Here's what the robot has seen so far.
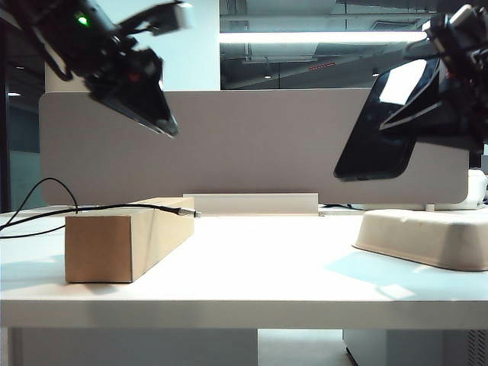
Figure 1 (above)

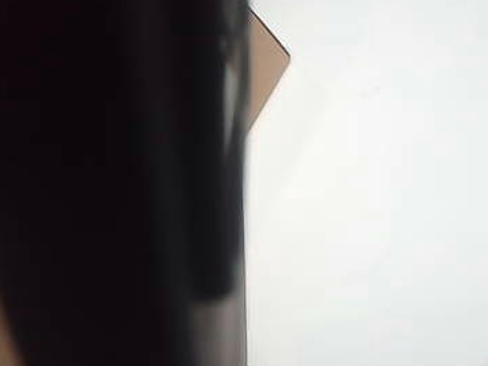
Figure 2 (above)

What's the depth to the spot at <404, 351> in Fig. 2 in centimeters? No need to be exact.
26

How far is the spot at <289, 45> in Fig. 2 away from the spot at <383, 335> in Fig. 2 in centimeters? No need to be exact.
28

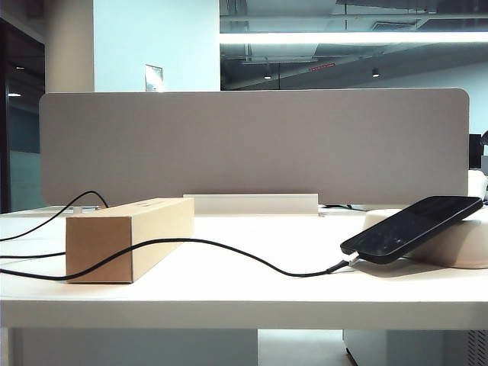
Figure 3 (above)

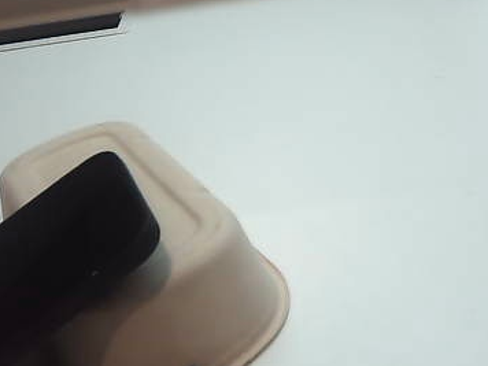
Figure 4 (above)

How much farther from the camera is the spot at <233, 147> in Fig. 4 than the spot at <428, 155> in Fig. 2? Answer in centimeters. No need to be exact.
10

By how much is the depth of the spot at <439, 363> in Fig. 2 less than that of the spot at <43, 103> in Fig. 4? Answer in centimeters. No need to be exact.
28

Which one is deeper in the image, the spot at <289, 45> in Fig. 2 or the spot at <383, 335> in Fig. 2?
spot at <289, 45> in Fig. 2

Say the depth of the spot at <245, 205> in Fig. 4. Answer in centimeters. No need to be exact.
37

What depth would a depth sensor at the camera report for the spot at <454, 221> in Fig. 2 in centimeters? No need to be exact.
28

